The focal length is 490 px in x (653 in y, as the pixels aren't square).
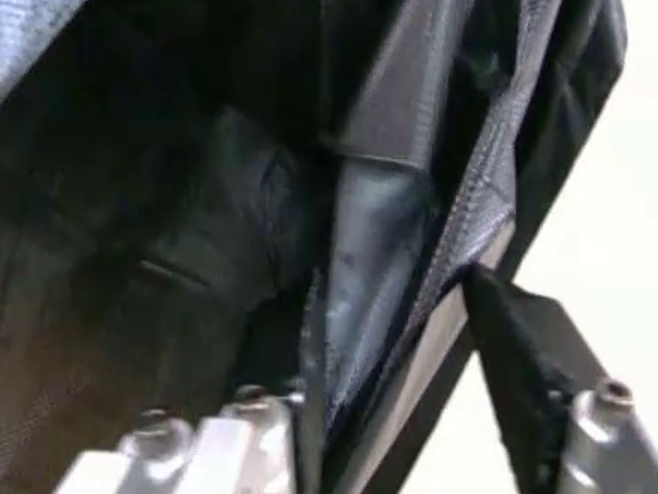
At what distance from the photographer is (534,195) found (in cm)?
23.6

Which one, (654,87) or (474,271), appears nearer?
(474,271)

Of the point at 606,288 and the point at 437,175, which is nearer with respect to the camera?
the point at 437,175

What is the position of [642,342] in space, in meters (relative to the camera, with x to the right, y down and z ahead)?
(0.205, 0.046, 0.305)

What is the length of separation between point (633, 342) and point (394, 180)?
0.871 feet

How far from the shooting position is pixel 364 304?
4.79 inches

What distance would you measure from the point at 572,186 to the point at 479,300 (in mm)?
206

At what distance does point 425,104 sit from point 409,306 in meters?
0.037

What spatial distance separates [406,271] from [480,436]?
0.753ft

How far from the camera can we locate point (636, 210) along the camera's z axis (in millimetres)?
290

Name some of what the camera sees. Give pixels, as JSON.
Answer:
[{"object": "bag", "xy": [201, 216]}]

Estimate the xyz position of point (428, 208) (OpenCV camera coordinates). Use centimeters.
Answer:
(2.5, -0.7, 12.4)

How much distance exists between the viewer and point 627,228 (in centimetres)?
29.2

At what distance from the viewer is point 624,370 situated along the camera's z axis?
1.010ft

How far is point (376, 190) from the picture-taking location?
0.122 metres

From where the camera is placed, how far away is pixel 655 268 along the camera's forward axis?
0.296 m

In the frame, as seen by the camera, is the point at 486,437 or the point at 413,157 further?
the point at 486,437

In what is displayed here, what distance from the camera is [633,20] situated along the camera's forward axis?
0.891 ft
